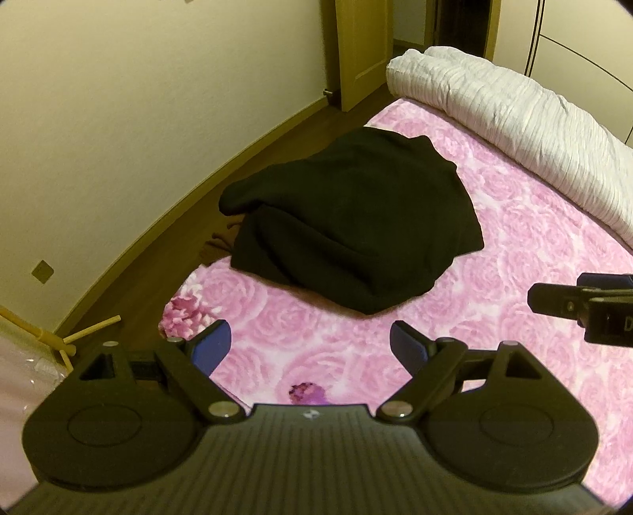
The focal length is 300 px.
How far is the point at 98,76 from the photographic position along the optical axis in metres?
0.58

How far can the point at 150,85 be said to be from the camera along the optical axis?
746 mm

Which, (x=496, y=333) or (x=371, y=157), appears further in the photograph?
(x=371, y=157)

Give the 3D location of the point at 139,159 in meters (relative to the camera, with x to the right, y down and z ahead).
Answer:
(-0.618, -0.340, 0.884)

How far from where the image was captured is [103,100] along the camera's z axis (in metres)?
0.65

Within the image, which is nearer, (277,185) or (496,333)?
(496,333)

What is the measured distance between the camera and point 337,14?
1.00m

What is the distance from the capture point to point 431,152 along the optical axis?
61.1 cm

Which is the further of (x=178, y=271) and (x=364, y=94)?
(x=364, y=94)

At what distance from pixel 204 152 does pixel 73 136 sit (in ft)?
1.83

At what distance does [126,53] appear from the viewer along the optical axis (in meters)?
0.61

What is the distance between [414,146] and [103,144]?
3.041ft

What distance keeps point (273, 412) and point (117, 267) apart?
1285 mm

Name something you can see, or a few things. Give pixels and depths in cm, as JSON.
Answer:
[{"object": "pink bed", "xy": [514, 277], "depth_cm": 47.4}]

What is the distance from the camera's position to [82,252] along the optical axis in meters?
0.87

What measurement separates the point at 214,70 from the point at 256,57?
20.3cm

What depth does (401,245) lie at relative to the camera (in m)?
0.47

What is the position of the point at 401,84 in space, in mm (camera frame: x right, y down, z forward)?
(258, -496, 732)
